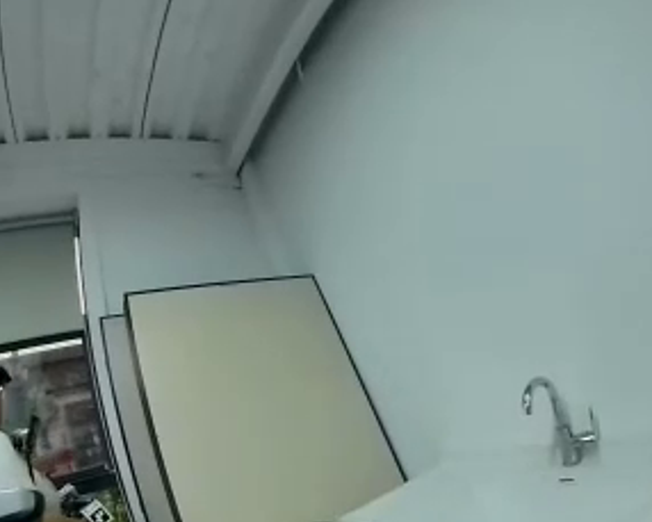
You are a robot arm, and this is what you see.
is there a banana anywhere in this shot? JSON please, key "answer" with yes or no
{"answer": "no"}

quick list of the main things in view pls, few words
faucet, white sink, beige panel with dark edges, window, walls, ceiling

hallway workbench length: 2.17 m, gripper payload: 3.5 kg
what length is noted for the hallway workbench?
2.17 m

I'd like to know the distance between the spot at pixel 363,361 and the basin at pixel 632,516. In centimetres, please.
~122 cm.

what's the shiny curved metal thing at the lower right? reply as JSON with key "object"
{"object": "faucet"}

